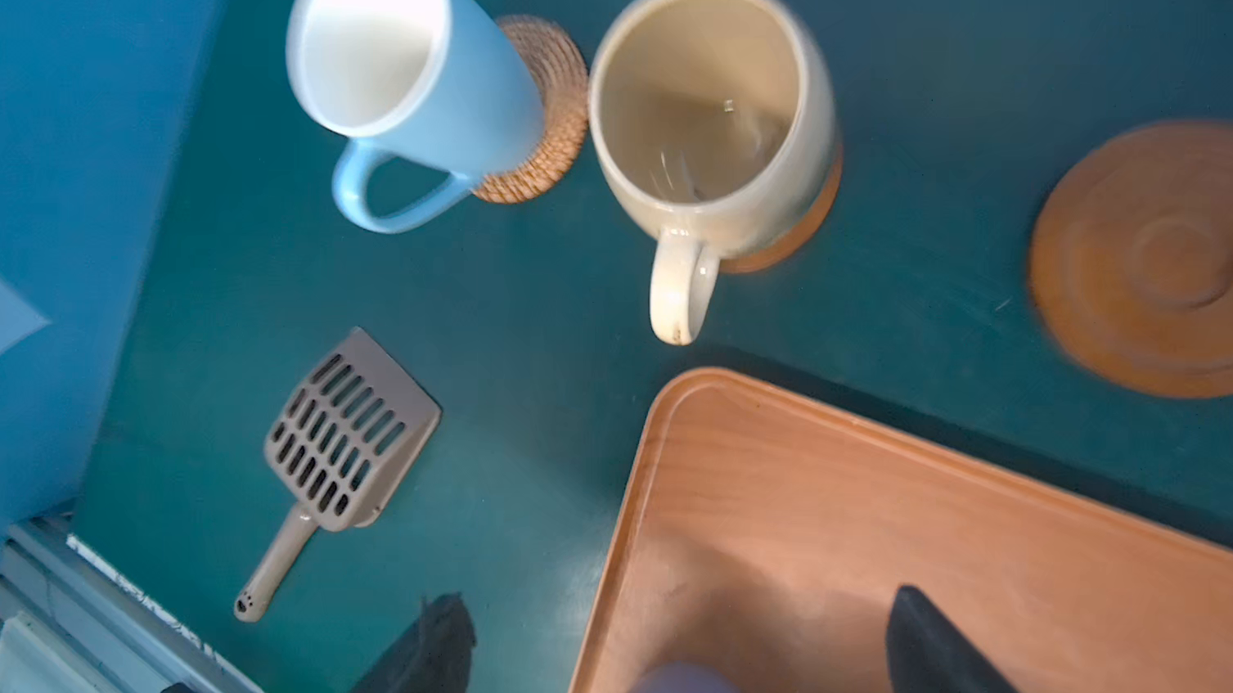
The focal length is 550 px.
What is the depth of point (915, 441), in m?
0.258
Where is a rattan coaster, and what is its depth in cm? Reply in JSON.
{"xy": [1193, 238], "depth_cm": 23.6}
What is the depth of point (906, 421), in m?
0.269
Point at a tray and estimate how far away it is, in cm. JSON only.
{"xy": [1230, 688], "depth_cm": 22.4}
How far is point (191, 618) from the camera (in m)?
0.390
